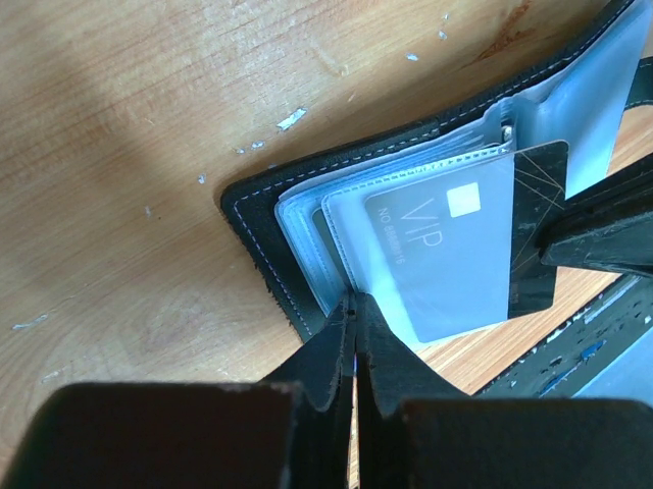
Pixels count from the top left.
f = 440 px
Distance from camera: which is greater, point 281,127 or point 146,429?
=> Point 281,127
Looking at this photo, what's the depth of point 459,53? No need to be exact.
=> 13 centimeters
In this picture, how far from the camera is point 349,113? No need to be exact.
=> 12 centimeters
For this image, determine the depth of point 526,184. No need to be exact.
=> 12 centimeters
How far away from the viewer does point 156,297 sit? No need to be exact.
=> 12 centimeters
Estimate the camera's range to point 640,173. No need to be exact.
=> 11 centimeters
